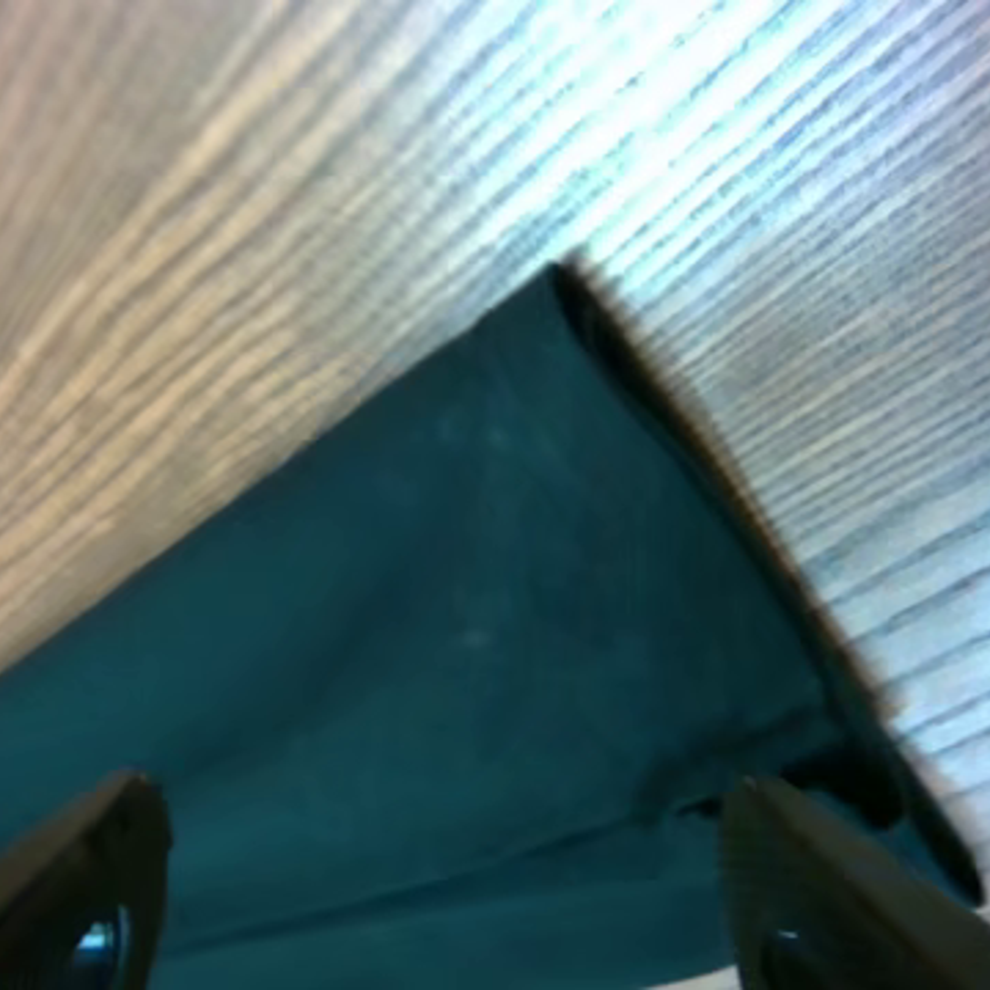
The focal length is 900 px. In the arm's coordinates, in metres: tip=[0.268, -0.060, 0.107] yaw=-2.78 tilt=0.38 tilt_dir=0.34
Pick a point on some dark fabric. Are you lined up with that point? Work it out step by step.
Dark fabric: pixel (444, 675)
Spot straight below the gripper: (628, 474)
Offset right in the picture ≈ -0.043 m
Offset up in the picture ≈ -0.065 m
Picture right, in the arm's axes = (cos(yaw), sin(yaw)) = (cos(-2.78), sin(-2.78)) = (-0.935, -0.354)
Picture up, in the arm's axes = (-sin(yaw), cos(yaw)) = (0.354, -0.935)
Move = offset right * picture right + offset up * picture up = -0.043 * (-0.935, -0.354) + (-0.065) * (0.354, -0.935) = (0.017, 0.076) m
New position = tip + move = (0.268, -0.060) + (0.017, 0.076) = (0.285, 0.016) m
Distance to move = sqrt(0.017^2 + 0.076^2) = 0.078 m
Lined up (within 0.02 m)? 0.078 >= 0.02, so no
